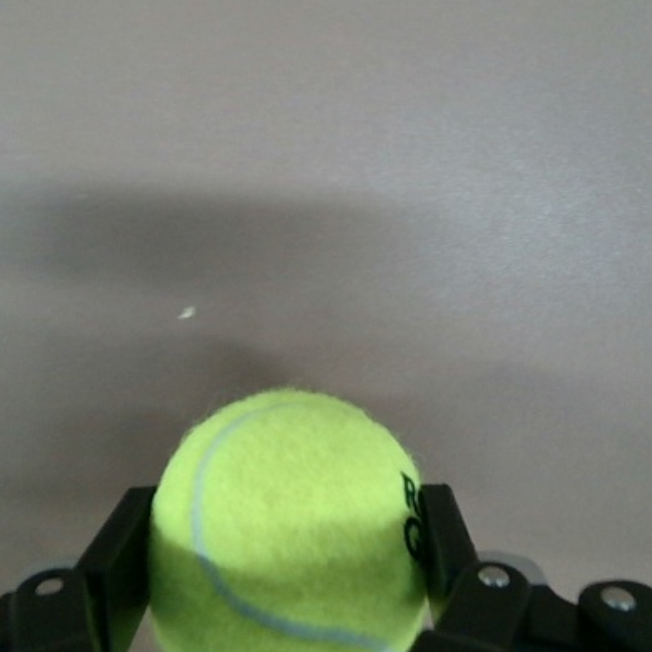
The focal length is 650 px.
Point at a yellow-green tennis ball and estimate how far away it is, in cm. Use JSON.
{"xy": [285, 529], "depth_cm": 12.8}
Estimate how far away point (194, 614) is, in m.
0.126
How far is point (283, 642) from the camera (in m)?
0.122
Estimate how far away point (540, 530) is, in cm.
24.4
